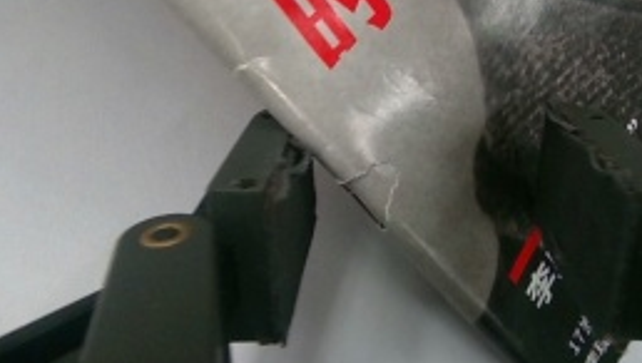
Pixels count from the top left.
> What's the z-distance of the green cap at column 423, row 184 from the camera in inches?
Not in this picture.
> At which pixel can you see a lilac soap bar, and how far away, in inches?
No lilac soap bar in this image.
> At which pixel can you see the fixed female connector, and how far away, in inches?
Fixed female connector not found.
